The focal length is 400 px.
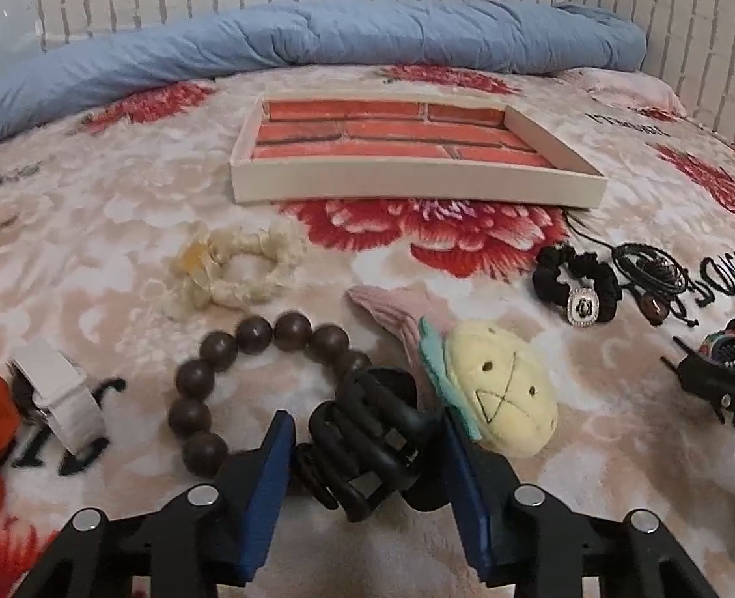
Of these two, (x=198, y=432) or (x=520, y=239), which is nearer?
(x=198, y=432)

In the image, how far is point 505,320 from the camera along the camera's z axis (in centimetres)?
21.6

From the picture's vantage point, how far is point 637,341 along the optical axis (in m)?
0.206

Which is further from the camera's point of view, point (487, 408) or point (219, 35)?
point (219, 35)

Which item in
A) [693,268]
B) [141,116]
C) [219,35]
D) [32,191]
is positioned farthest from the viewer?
[219,35]

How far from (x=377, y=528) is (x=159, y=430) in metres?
0.103

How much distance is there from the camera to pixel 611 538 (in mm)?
61

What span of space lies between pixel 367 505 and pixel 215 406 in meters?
0.093

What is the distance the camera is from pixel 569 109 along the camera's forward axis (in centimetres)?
64.1

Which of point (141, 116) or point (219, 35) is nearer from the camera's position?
point (141, 116)

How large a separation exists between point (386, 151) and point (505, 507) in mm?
365

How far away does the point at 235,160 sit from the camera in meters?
0.287

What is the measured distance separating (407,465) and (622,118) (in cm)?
91.6

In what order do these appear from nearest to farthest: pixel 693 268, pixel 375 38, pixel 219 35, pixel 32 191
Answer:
pixel 693 268
pixel 32 191
pixel 219 35
pixel 375 38

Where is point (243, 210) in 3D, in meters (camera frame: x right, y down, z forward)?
(-0.094, -0.068, 0.291)

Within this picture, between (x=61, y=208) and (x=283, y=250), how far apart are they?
262 millimetres

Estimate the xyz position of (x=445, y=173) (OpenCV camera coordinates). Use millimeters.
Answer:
(61, -99, 302)

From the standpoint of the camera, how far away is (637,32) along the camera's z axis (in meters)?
0.804

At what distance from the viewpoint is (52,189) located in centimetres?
33.6

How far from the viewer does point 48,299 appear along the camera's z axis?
8.19 inches

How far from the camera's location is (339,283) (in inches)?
9.23

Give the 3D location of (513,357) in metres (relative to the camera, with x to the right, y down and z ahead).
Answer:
(0.053, 0.021, 0.139)

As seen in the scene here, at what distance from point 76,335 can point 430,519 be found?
21.2cm
